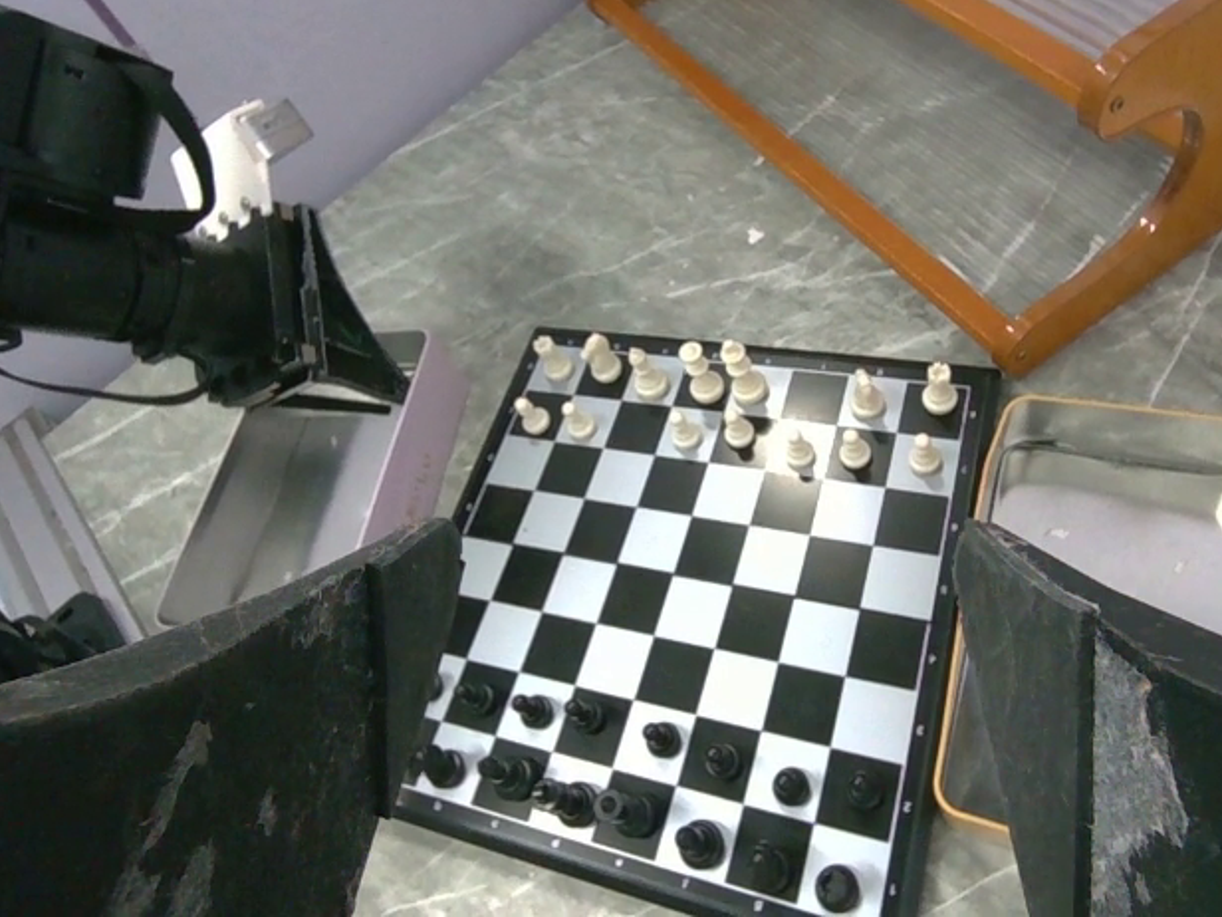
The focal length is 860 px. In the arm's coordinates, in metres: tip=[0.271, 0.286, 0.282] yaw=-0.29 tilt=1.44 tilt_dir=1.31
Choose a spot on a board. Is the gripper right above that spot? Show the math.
Board: at (707, 588)
Going straight down, the gripper lands at: (856, 799)
Offset right in the picture ≈ -0.066 m
Offset up in the picture ≈ 0.100 m
Picture right, in the arm's axes = (cos(yaw), sin(yaw)) = (cos(-0.29), sin(-0.29)) = (0.958, -0.286)
Picture up, in the arm's axes = (-sin(yaw), cos(yaw)) = (0.286, 0.958)
Move = offset right × picture right + offset up × picture up = -0.066 × (0.958, -0.286) + 0.100 × (0.286, 0.958) = (-0.035, 0.115) m
Target = tip + move = (0.271, 0.286) + (-0.035, 0.115) = (0.236, 0.401) m
Distance to move = √((-0.035)² + 0.115²) = 0.120 m
Lined up (within 0.02 m)? 0.120 ≥ 0.02, so no
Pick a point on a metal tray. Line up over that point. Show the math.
Metal tray: at (1139, 489)
Going straight down, the gripper lands at: (856, 799)
Offset right in the picture ≈ 0.144 m
Offset up in the picture ≈ 0.136 m
Picture right, in the arm's axes = (cos(yaw), sin(yaw)) = (cos(-0.29), sin(-0.29)) = (0.958, -0.286)
Picture up, in the arm's axes = (-sin(yaw), cos(yaw)) = (0.286, 0.958)
Move = offset right × picture right + offset up × picture up = 0.144 × (0.958, -0.286) + 0.136 × (0.286, 0.958) = (0.177, 0.089) m
Target = tip + move = (0.271, 0.286) + (0.177, 0.089) = (0.448, 0.375) m
Distance to move = √(0.177² + 0.089²) = 0.198 m
Lined up already (within 0.02 m)? 0.198 ≥ 0.02, so no
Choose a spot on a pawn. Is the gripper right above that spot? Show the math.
Pawn: at (532, 415)
Going straight down, the gripper lands at: (856, 799)
Offset right in the picture ≈ -0.170 m
Offset up in the picture ≈ 0.210 m
Picture right, in the arm's axes = (cos(yaw), sin(yaw)) = (cos(-0.29), sin(-0.29)) = (0.958, -0.286)
Picture up, in the arm's axes = (-sin(yaw), cos(yaw)) = (0.286, 0.958)
Move = offset right × picture right + offset up × picture up = -0.170 × (0.958, -0.286) + 0.210 × (0.286, 0.958) = (-0.103, 0.250) m
Target = tip + move = (0.271, 0.286) + (-0.103, 0.250) = (0.168, 0.536) m
Distance to move = √((-0.103)² + 0.250²) = 0.270 m
Lined up (within 0.02 m)? 0.270 ≥ 0.02, so no
